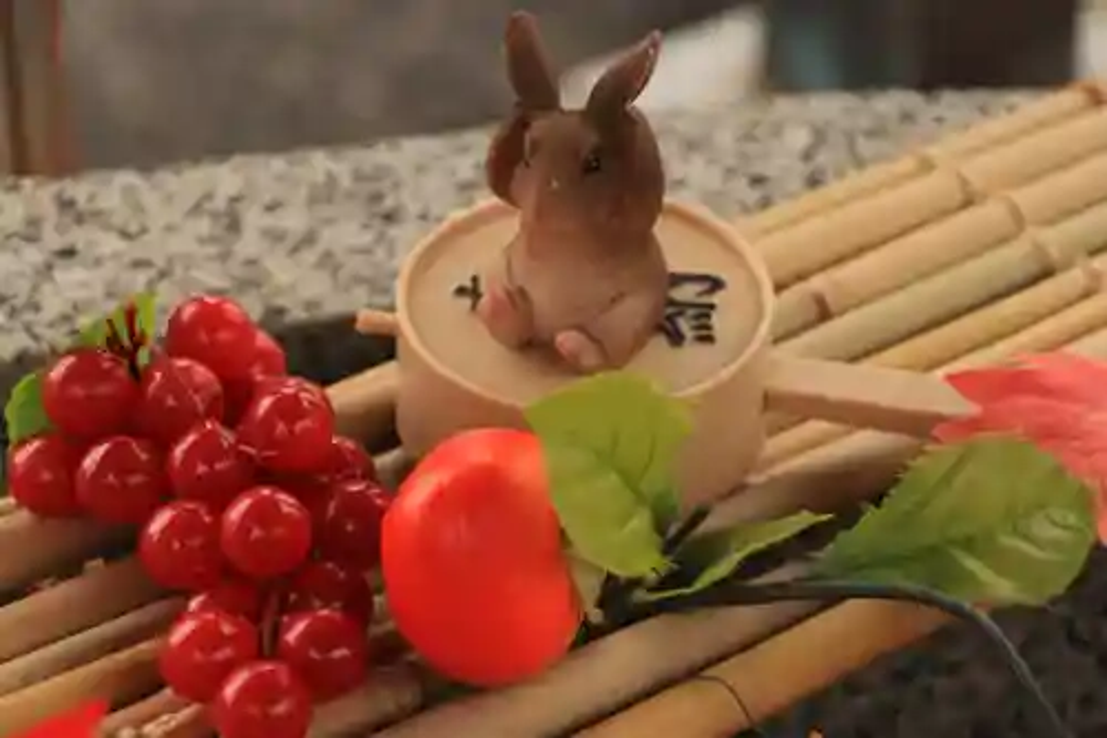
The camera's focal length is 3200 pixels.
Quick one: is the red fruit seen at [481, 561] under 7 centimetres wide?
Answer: Yes
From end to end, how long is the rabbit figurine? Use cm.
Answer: About 6.1 centimetres
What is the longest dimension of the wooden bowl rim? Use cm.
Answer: About 7.0 centimetres
